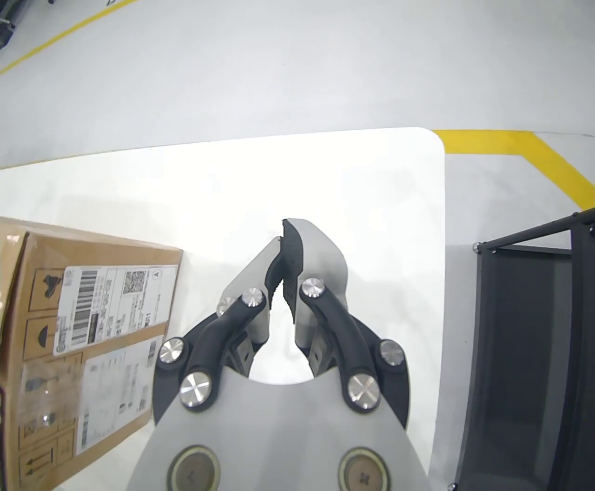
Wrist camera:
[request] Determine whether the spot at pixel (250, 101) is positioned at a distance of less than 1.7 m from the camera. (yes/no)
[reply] yes
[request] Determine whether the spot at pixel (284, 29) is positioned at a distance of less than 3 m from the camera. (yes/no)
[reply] yes
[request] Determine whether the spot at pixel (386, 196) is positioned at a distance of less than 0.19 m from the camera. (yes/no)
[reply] no
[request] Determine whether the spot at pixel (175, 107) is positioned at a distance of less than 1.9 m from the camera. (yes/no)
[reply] yes
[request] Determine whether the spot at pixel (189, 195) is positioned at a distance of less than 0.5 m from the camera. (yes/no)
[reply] yes
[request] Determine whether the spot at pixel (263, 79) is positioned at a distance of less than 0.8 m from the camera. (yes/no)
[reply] no
